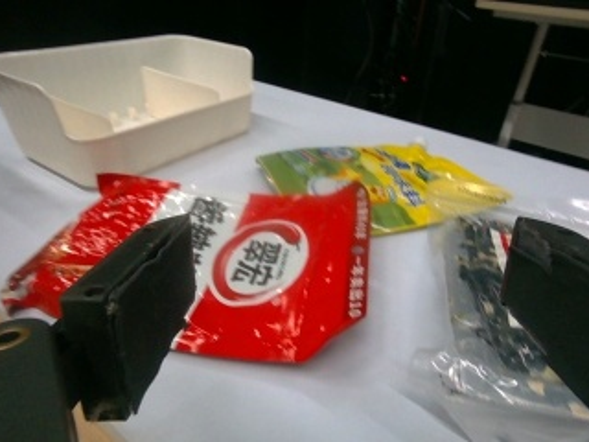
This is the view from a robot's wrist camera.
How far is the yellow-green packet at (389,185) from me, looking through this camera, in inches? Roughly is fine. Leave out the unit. 14
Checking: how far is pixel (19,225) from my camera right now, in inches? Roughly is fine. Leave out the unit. 12
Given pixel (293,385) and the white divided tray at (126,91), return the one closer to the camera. pixel (293,385)
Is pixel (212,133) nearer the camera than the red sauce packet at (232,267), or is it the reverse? red sauce packet at (232,267)
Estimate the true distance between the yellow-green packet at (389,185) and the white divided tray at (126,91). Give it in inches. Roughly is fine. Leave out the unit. 13
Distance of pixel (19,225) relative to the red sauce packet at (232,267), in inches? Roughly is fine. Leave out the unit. 7
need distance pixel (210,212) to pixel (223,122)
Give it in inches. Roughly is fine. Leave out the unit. 7
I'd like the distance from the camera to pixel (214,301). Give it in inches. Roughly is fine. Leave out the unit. 9
